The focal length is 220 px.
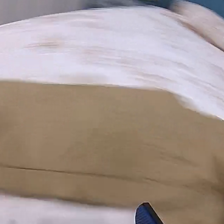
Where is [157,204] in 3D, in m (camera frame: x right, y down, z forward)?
(0.048, 0.087, 0.198)

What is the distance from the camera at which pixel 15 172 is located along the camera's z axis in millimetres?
165

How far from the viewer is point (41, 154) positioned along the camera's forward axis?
18.6cm

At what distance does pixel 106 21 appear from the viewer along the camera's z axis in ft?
1.993

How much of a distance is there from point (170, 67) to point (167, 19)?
0.694 meters

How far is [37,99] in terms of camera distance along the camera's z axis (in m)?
0.232

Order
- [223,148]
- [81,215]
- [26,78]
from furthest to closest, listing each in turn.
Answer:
[223,148]
[26,78]
[81,215]

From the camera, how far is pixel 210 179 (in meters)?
0.245

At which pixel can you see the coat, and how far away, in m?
(59, 139), 0.204 m

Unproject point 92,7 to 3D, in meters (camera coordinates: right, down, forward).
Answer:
(-0.115, -0.863, 1.647)

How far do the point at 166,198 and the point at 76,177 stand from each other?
0.096 m

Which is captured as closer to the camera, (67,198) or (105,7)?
(67,198)

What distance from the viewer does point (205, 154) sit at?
26.9 centimetres

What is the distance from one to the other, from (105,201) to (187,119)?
0.171 m

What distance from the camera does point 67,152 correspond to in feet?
0.647

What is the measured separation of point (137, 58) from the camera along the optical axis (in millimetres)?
466

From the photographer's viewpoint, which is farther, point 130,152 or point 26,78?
point 26,78

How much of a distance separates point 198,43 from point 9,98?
930mm
